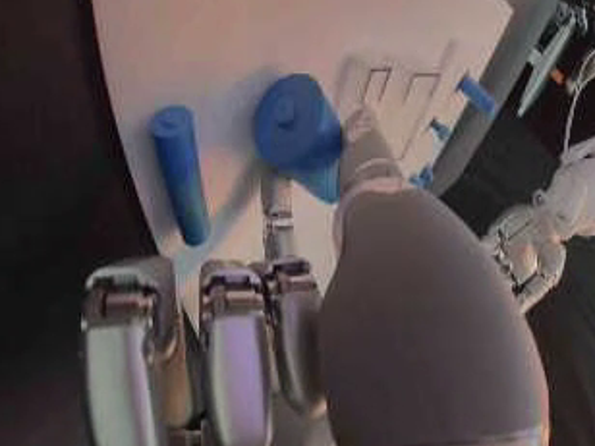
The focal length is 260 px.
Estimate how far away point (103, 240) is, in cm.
8.4
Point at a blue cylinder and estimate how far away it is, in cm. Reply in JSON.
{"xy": [170, 128], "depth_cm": 7.2}
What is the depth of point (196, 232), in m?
0.10
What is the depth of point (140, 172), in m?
0.08
